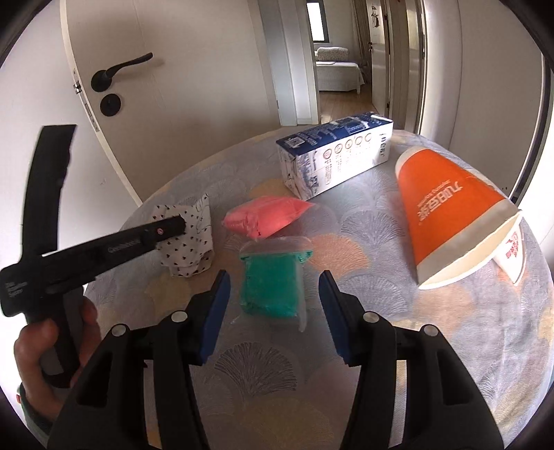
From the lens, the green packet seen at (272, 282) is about 5.7in away.
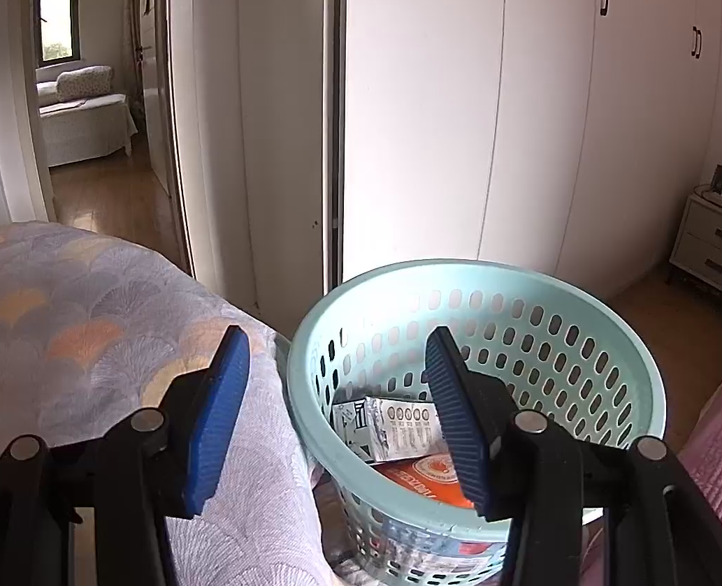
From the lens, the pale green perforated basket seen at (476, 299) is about 16.5in away.
